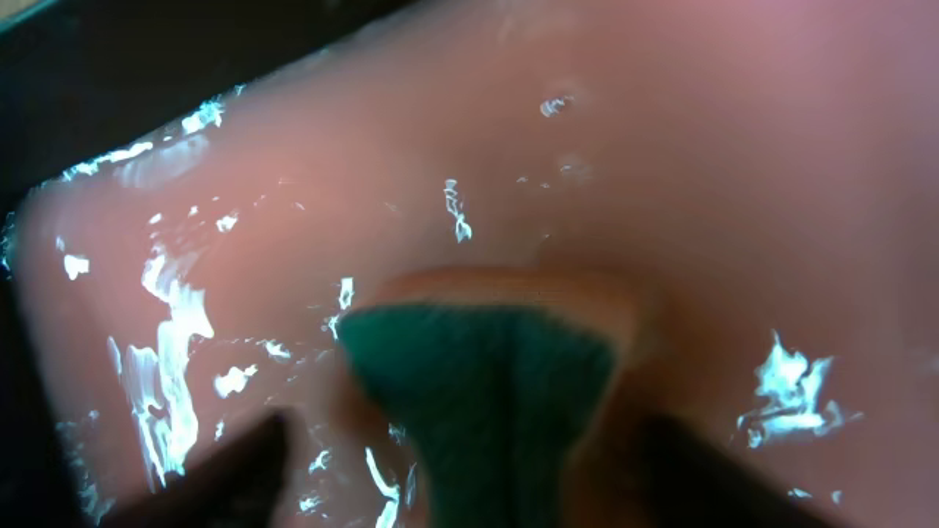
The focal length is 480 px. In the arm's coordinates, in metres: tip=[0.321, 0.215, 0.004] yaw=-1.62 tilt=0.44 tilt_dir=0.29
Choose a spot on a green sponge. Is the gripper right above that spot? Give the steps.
Green sponge: pixel (484, 374)
Spot straight below the gripper: (465, 433)
Offset right in the picture ~ 0.004 m
Offset up in the picture ~ 0.015 m
Picture right, in the arm's axes = (cos(yaw), sin(yaw)) = (cos(-1.62), sin(-1.62)) = (-0.049, -0.999)
Picture up, in the arm's axes = (-sin(yaw), cos(yaw)) = (0.999, -0.049)
Move = offset right * picture right + offset up * picture up = 0.004 * (-0.049, -0.999) + 0.015 * (0.999, -0.049) = (0.015, -0.005) m
Target = tip + move = (0.321, 0.215) + (0.015, -0.005) = (0.336, 0.210) m
Length of the move = sqrt(0.015**2 + (-0.005)**2) = 0.016 m
Lined up (within 0.02 m)? 0.016 < 0.02, so yes
